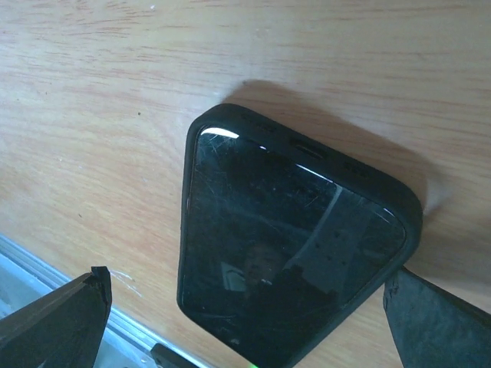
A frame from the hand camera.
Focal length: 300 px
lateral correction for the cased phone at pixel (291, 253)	Right.
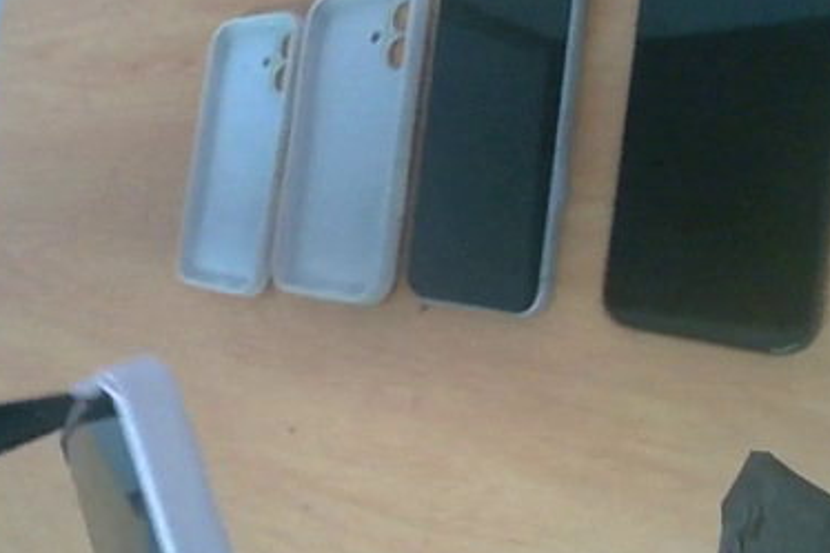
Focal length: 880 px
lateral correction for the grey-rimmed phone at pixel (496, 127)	Right.
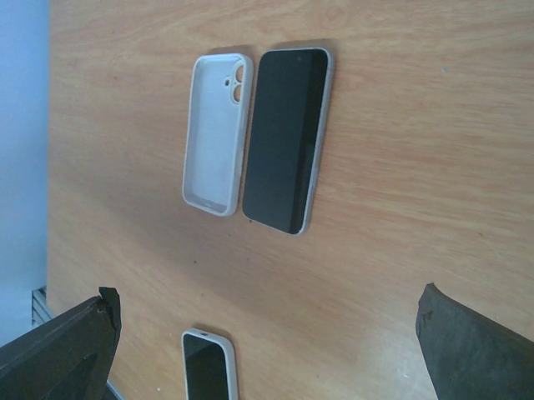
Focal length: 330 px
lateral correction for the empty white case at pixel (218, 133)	Left.
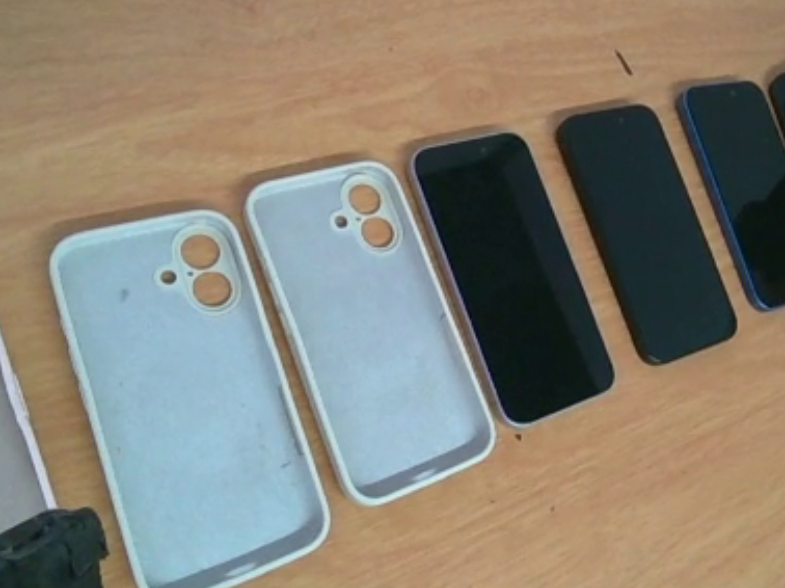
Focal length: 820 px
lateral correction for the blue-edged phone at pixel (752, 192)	Right.
